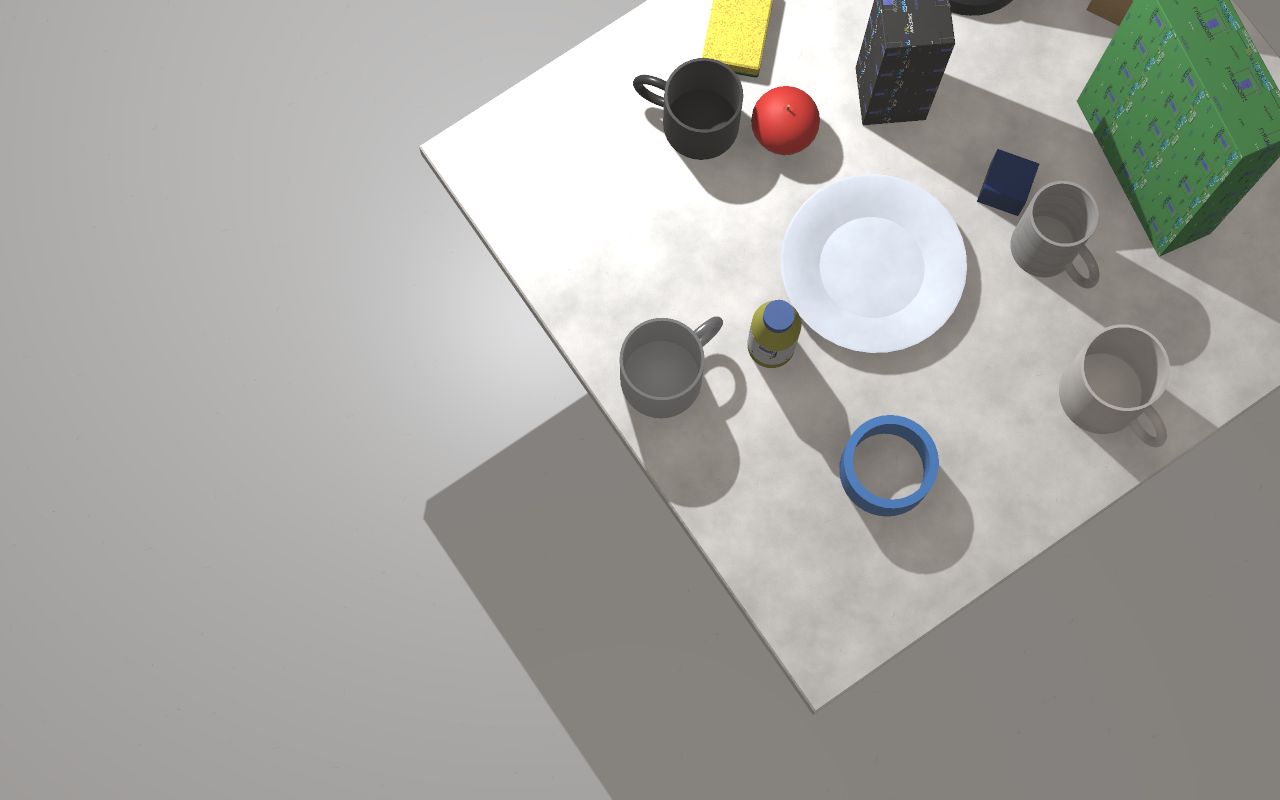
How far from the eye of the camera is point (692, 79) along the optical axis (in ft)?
7.15

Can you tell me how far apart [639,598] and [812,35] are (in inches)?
32.14

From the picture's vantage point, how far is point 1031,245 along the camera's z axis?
2103mm

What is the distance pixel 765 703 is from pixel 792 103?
0.87m

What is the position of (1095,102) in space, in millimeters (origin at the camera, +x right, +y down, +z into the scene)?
(467, -305, 2161)

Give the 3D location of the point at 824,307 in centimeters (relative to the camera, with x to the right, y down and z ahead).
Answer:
(18.8, -9.4, 215.1)

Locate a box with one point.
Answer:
(903, 59)

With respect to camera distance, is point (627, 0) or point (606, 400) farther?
point (627, 0)

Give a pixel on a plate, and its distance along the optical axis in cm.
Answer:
(873,263), 216.8 cm

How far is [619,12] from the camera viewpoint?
9.446 ft

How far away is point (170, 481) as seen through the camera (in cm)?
273.3

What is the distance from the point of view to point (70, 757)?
8.708ft

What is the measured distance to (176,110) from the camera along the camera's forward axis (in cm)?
284.6

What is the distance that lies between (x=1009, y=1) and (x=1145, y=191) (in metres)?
0.26

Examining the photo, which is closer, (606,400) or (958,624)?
(606,400)

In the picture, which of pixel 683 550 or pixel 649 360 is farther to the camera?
pixel 683 550

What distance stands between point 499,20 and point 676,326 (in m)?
0.94

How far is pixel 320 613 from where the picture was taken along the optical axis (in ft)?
8.84

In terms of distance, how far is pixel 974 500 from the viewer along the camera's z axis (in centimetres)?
211.8
